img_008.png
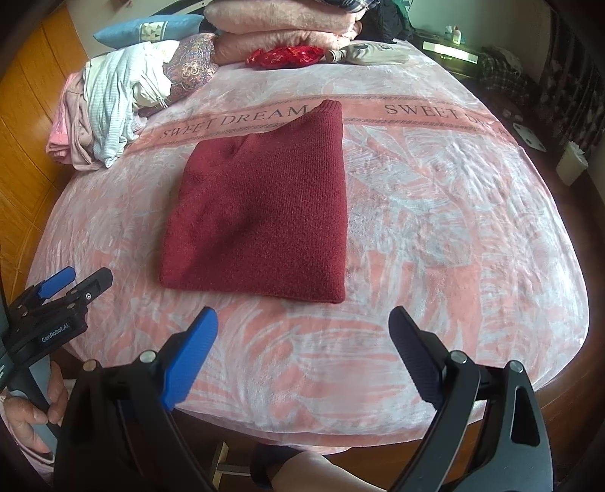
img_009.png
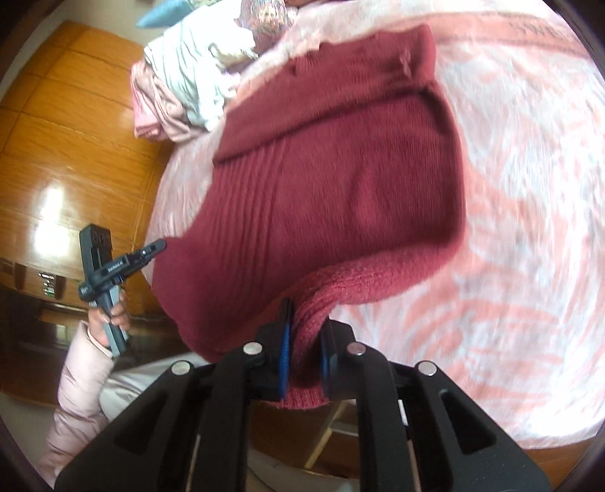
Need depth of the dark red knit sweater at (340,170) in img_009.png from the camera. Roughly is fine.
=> approximately 11 inches
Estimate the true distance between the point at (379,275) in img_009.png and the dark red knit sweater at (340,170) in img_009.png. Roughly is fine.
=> approximately 7 inches
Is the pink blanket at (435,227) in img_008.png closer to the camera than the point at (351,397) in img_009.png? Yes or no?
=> no
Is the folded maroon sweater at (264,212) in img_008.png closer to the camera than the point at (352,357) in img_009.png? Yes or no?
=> no
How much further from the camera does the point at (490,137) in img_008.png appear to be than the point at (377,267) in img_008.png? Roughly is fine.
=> approximately 4 inches
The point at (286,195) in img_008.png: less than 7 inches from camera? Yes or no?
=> no
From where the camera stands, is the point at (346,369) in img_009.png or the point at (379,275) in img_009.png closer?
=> the point at (346,369) in img_009.png
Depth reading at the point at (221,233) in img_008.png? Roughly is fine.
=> approximately 10 inches
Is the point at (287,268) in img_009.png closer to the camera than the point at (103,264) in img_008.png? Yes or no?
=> yes
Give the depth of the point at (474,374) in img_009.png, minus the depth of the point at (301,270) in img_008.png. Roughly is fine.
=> -4 inches
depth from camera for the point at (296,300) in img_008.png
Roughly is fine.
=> approximately 10 inches
